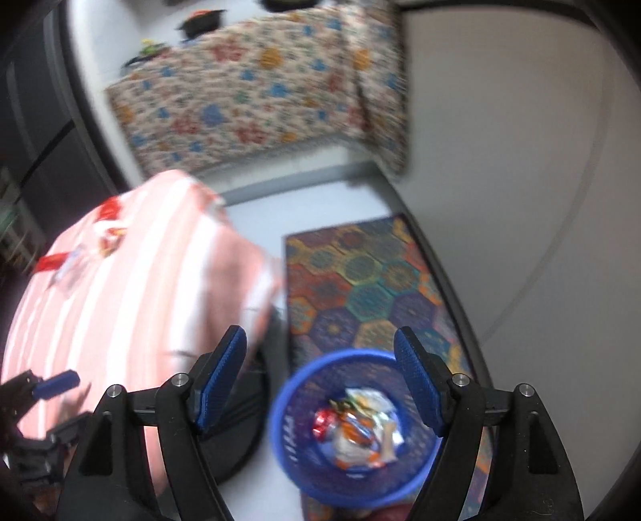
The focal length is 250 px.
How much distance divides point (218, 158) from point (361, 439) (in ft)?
3.334

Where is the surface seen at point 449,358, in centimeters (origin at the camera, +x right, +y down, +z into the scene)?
(33.5, 24.1, 53.5)

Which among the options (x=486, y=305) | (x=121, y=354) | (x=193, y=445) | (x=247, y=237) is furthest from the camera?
(x=247, y=237)

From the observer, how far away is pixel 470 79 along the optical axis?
26.3 cm

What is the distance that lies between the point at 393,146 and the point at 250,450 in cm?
89.3

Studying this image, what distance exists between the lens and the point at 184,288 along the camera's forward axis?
0.211 m

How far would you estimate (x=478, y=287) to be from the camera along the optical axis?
43.9 centimetres

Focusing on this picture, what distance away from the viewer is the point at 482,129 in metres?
0.295

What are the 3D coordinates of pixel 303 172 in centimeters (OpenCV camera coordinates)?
(-6.6, -39.7, 101.1)

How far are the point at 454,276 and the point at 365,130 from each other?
0.591m

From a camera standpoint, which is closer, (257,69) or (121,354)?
(121,354)

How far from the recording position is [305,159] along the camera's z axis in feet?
3.145

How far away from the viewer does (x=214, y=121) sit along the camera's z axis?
735 mm

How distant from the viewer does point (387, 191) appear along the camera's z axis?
3.299ft

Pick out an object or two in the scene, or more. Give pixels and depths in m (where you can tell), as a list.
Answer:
- blue mesh basket [353,429]
- wrappers [112,243]: 0.271 m
- white wall [521,160]
- colourful hexagon-patterned mat [369,289]: 0.711 m

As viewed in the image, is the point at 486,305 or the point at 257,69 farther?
the point at 257,69

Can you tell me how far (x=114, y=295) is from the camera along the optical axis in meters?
0.221

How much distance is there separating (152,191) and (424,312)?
0.715m
